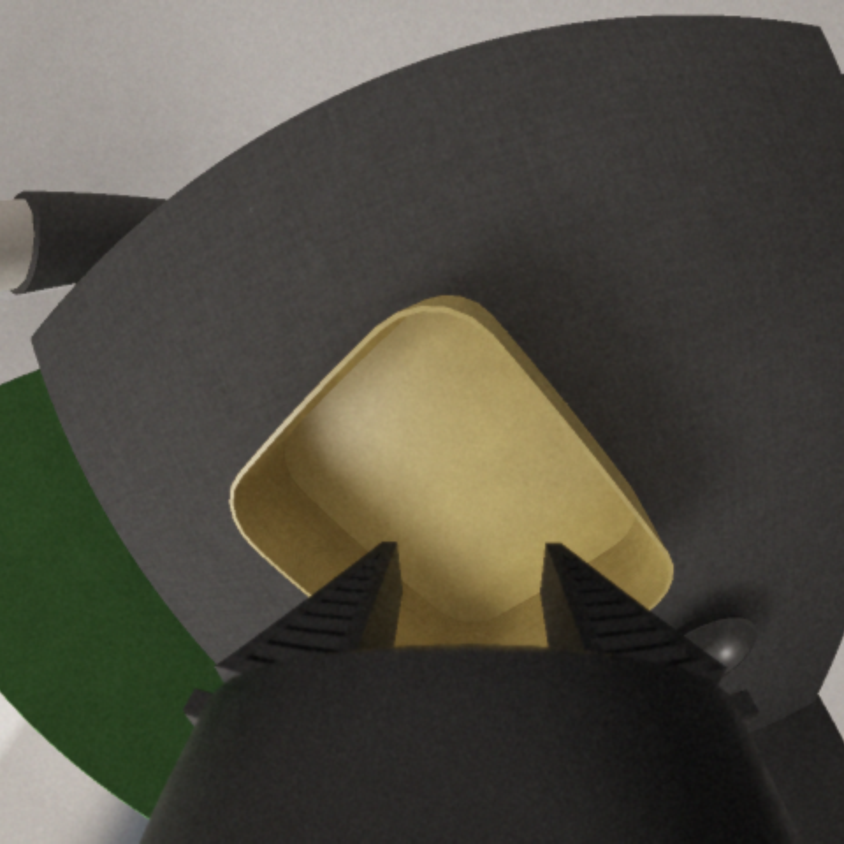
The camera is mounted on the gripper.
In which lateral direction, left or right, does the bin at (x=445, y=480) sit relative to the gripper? Left
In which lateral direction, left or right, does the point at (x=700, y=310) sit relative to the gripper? Right
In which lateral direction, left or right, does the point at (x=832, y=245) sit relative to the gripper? Right
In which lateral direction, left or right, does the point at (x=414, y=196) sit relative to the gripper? Left
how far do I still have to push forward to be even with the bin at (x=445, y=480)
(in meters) 0.137 meters
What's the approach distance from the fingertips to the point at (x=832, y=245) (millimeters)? 123 millimeters
